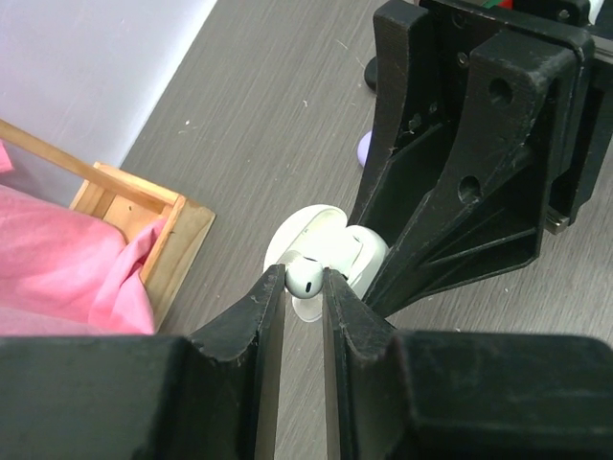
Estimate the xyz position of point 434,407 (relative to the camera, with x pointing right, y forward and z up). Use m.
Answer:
(0.011, 0.033, -0.015)

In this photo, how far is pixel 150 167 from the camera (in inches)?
22.86

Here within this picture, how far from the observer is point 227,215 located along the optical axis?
1.531ft

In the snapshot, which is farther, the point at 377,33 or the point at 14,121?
the point at 14,121

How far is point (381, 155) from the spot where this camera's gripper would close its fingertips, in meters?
0.059

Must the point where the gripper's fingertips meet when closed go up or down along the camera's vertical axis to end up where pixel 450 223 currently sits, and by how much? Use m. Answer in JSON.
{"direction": "up", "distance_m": 0.020}

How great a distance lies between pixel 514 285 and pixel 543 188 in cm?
19.9

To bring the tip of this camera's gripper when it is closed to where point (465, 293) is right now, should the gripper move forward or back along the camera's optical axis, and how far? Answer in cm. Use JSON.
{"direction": "forward", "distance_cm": 15.9}

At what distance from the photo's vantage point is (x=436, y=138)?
0.155 metres

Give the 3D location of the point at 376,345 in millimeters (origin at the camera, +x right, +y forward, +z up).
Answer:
(14, 74, -23)

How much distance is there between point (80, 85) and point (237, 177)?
1.033 ft

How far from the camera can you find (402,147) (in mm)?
152

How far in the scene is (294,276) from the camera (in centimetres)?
14.0

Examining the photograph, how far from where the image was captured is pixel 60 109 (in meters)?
0.561

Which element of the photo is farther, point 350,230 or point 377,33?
point 350,230

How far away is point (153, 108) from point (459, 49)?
0.617 m

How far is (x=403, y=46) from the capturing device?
0.412 ft

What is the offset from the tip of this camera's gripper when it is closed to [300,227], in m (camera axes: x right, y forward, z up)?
(-0.001, 0.008, 0.019)

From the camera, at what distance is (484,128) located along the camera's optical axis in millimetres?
109

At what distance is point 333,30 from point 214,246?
1.062 feet

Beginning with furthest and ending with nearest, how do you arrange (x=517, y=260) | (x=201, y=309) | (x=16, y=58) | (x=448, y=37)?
(x=16, y=58), (x=201, y=309), (x=517, y=260), (x=448, y=37)

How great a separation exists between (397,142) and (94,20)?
611 mm

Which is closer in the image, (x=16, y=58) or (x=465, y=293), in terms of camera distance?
(x=465, y=293)

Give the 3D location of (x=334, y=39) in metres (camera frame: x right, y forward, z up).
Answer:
(0.036, 0.487, 0.250)

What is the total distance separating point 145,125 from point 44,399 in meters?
0.678

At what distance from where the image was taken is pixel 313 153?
1.430 ft

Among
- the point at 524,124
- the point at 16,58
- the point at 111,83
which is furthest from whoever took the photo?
the point at 111,83
